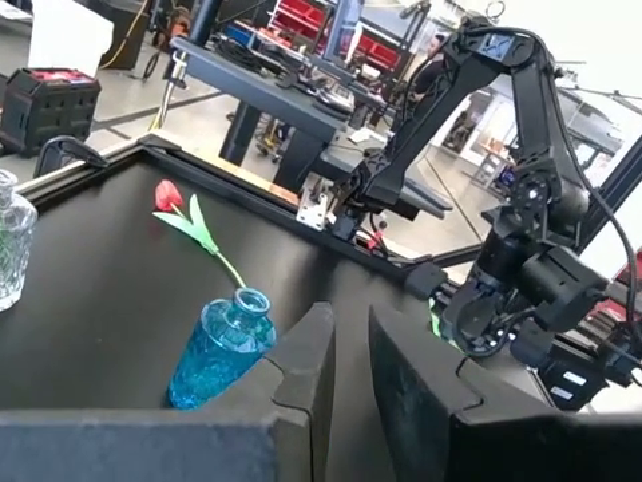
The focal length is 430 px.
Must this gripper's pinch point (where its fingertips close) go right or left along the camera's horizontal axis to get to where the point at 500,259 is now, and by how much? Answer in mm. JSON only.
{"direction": "right", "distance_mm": 190}

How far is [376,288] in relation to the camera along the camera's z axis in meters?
0.699

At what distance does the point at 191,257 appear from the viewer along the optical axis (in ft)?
1.736

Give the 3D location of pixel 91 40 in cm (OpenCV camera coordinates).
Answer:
(-139.7, -121.8, 260.3)

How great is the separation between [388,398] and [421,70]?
628 mm

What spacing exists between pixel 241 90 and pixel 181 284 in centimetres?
66.9

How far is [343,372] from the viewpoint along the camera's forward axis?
477mm

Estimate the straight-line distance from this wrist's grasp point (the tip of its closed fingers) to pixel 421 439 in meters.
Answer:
0.042

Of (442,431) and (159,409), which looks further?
(159,409)

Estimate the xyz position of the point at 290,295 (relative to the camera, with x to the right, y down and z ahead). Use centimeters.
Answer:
(-3.9, 7.0, 56.4)

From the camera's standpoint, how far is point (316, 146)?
1068 millimetres

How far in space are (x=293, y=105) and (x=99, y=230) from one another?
63.2 cm

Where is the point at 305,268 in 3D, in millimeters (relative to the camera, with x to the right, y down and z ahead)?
(-23, 41, 647)

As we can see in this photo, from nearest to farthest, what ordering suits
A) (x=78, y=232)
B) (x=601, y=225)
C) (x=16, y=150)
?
(x=78, y=232)
(x=601, y=225)
(x=16, y=150)

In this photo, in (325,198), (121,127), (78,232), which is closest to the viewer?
(78,232)

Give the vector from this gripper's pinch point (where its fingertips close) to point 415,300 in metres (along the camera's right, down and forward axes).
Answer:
(0.149, 0.079, 0.616)

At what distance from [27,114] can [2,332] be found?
2.093 m

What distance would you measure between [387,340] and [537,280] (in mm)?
415

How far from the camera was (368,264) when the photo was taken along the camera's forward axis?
2.496 feet

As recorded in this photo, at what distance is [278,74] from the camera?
115.9 cm

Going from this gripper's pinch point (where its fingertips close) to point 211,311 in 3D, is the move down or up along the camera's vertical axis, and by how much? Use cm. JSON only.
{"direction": "down", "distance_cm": 3.3}

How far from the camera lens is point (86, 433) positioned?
3.4 centimetres

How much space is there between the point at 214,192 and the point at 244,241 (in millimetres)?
145

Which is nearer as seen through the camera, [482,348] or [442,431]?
[442,431]

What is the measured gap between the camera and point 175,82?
106.6cm

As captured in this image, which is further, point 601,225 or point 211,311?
point 601,225

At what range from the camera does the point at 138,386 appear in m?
0.340
